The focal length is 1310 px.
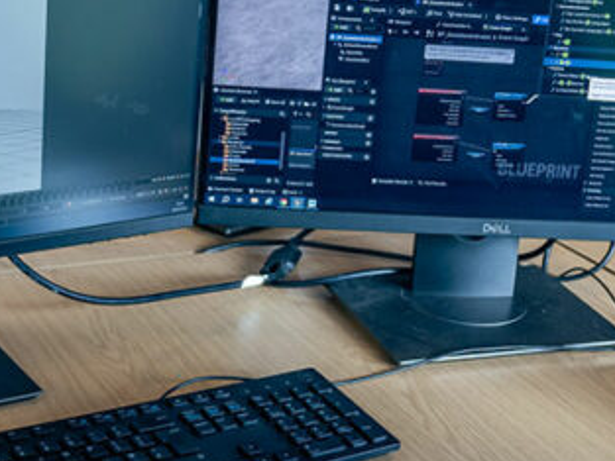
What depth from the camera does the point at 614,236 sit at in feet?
4.74

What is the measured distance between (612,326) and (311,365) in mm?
366

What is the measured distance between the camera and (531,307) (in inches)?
59.3

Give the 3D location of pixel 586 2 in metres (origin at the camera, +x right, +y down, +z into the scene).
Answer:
(0.29, -0.24, 1.35)

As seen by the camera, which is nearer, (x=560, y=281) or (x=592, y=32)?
(x=592, y=32)

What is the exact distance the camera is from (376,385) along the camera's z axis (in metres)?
1.32

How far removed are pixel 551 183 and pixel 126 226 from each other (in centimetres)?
46

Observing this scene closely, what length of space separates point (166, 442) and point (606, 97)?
0.61 meters

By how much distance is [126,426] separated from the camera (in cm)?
115

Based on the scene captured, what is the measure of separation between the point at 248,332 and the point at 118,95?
0.98ft

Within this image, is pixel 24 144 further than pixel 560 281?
No

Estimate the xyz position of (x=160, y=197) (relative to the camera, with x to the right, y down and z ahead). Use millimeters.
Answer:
(-150, -34, 1343)

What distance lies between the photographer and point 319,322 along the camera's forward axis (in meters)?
1.45

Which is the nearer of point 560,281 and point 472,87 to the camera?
point 472,87

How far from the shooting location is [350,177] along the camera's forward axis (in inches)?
54.6

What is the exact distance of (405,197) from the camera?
140cm

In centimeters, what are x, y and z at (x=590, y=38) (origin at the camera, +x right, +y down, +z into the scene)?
(30, -20, 137)

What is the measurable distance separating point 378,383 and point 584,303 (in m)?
0.34

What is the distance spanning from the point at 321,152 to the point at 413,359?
0.78 feet

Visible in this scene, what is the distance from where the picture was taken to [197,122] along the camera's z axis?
1.33 m

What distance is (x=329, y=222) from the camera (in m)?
1.40
